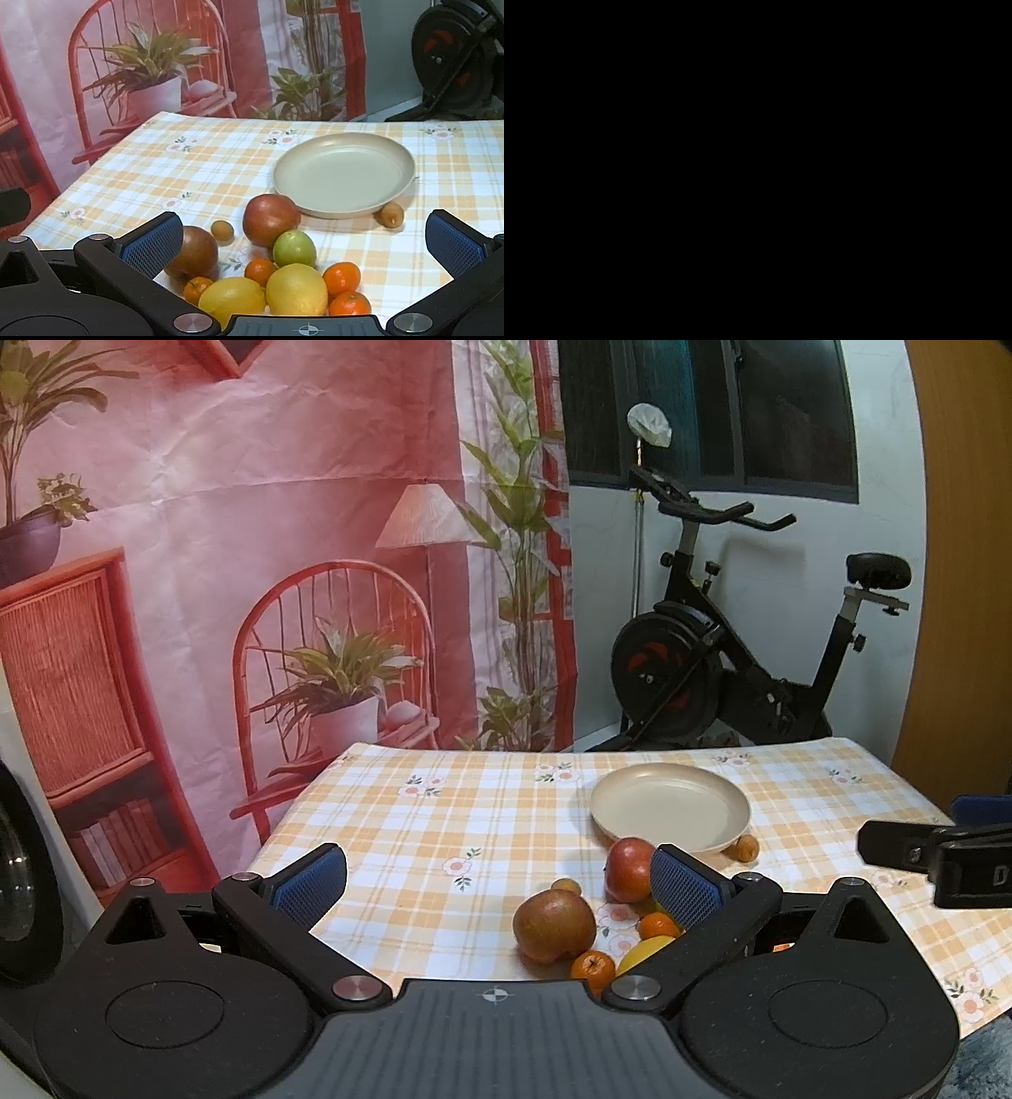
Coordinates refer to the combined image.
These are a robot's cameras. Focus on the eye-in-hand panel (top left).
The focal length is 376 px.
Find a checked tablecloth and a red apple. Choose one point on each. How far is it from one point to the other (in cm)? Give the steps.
Checked tablecloth: pixel (497, 176), depth ≈ 47.7 cm
Red apple: pixel (270, 219), depth ≈ 40.1 cm
Offset in the image plane ≈ 31.2 cm
Depth offset = 47.7 - 40.1 = 7.6 cm
Distance = √(offset in the image plane² + depth offset²) = √(31.2² + 7.6²) = 32.1 cm
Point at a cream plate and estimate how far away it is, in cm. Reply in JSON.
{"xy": [344, 174], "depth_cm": 53.4}
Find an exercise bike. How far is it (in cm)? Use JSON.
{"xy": [497, 47], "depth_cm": 130.0}
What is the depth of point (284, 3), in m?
1.025
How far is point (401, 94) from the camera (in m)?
1.826
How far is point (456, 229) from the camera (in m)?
0.107
